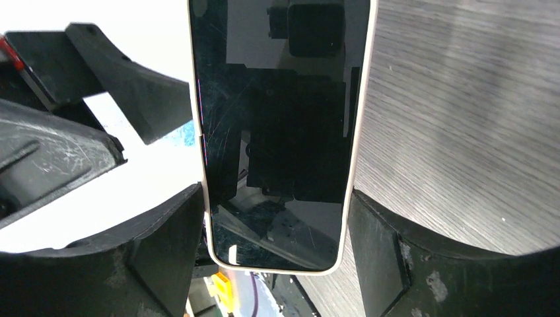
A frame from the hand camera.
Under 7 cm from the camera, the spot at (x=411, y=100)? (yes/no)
no
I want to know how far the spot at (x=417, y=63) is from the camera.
I'd estimate 15.1 cm.
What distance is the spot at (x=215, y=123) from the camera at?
12.6 cm from the camera.
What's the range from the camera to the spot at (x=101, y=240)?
Depth: 7.6 cm.
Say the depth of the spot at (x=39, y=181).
Estimated at 12.6 cm.
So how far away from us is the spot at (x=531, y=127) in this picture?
11.4 cm from the camera.
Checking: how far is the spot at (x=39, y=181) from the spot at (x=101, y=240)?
It comes to 7.9 cm.
